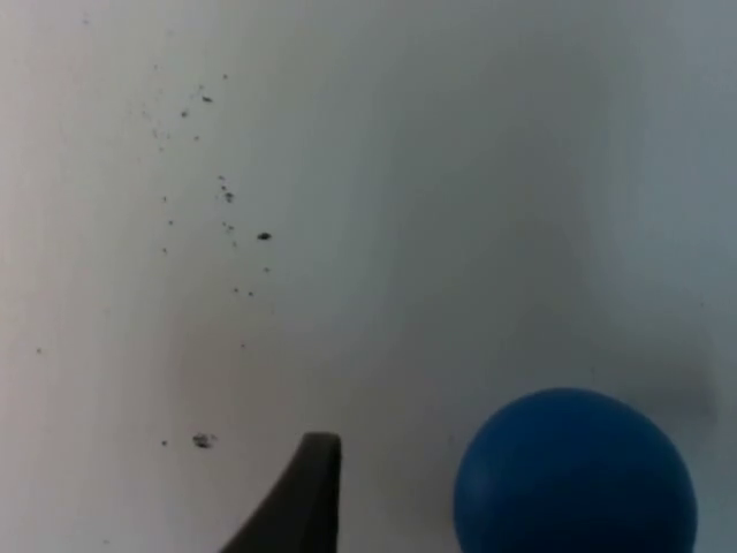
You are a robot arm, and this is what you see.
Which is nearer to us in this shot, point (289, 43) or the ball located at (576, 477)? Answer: The ball located at (576, 477).
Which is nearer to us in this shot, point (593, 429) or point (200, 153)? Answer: Point (593, 429).
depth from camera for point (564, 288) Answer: 6.1 in.
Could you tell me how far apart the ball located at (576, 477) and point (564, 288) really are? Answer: 1.9 in.
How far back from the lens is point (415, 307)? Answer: 6.2 in.
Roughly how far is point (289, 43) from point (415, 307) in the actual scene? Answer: 2.5 in.
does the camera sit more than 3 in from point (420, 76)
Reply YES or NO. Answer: YES.
